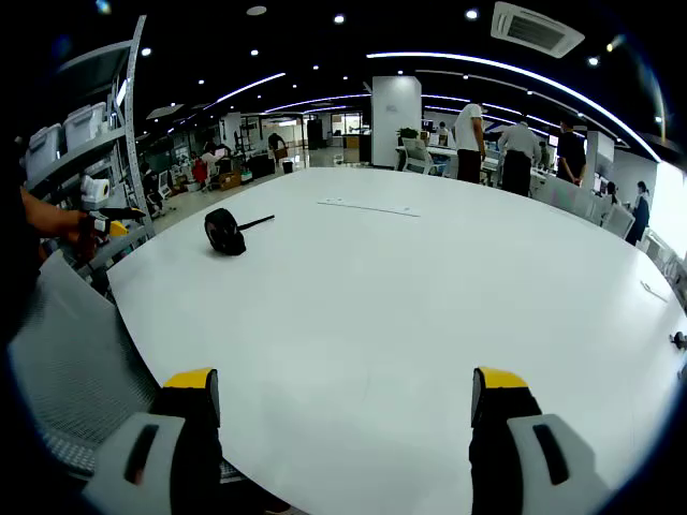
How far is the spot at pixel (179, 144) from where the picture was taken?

429cm

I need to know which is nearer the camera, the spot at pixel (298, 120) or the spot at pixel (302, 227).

the spot at pixel (302, 227)

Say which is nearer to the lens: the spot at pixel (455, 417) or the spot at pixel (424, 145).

the spot at pixel (455, 417)

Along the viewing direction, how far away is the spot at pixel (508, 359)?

19cm

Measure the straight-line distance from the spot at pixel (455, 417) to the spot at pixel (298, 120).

684cm

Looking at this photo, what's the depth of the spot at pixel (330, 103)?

523cm

